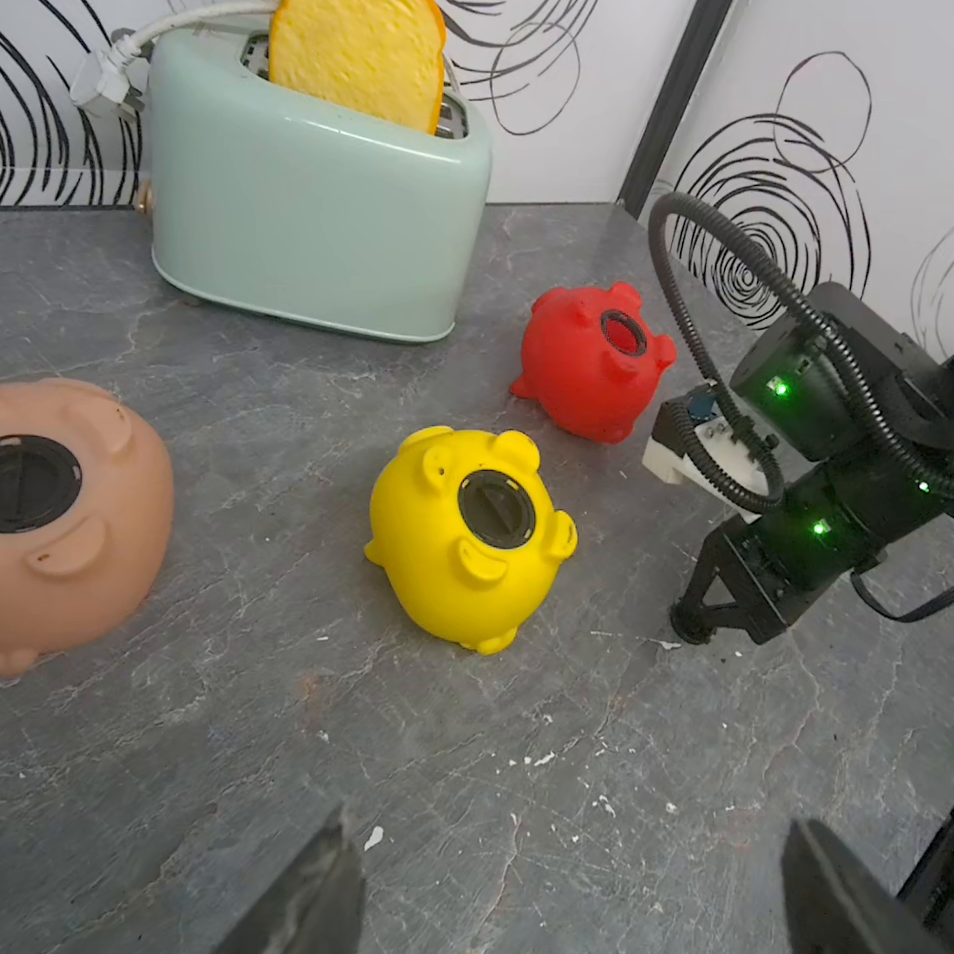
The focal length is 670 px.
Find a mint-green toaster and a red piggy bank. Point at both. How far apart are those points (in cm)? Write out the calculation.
Mint-green toaster: pixel (318, 213), depth ≈ 46.2 cm
Red piggy bank: pixel (591, 354), depth ≈ 50.6 cm
Offset across the image ≈ 20.7 cm
Depth offset = 50.6 - 46.2 = 4.4 cm
Straight-line distance = √(offset across the image² + depth offset²) = √(20.7² + 4.4²) = 21.2 cm
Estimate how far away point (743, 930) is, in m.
0.357
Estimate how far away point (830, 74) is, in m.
0.752
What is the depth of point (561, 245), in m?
0.792
